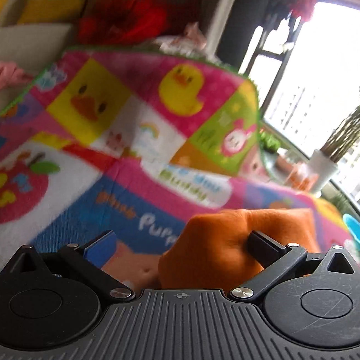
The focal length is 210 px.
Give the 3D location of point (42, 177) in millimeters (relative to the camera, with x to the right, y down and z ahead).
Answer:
(-176, -5, 224)

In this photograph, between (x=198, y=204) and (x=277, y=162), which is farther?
(x=277, y=162)

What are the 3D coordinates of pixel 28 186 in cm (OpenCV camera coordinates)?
(-18.4, 0.8, 20.5)

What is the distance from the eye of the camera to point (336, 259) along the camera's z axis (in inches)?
2.95

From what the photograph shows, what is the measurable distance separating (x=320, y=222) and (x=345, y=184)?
1938 millimetres

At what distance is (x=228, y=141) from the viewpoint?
1.919 ft

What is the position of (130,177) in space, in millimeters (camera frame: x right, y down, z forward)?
(-67, -4, 276)

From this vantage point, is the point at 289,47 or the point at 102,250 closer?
the point at 102,250

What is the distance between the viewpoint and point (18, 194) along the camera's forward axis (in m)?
0.191

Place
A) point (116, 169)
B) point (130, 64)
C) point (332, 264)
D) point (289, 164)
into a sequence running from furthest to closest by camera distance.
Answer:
point (289, 164)
point (130, 64)
point (116, 169)
point (332, 264)

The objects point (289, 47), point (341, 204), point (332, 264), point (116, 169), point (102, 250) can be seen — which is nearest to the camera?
point (332, 264)

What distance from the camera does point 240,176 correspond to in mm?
609

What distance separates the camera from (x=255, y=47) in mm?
2662

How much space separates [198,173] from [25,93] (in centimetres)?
56.9

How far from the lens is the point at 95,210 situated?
0.220 m

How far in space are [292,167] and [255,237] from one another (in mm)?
1956

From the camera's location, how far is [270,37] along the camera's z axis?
232.6 cm

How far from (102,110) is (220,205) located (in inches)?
15.75

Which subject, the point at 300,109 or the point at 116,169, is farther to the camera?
the point at 300,109

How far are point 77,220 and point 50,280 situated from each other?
154 mm

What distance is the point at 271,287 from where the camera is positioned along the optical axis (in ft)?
0.216

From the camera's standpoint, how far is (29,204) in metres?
0.188

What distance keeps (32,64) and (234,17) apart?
1002mm
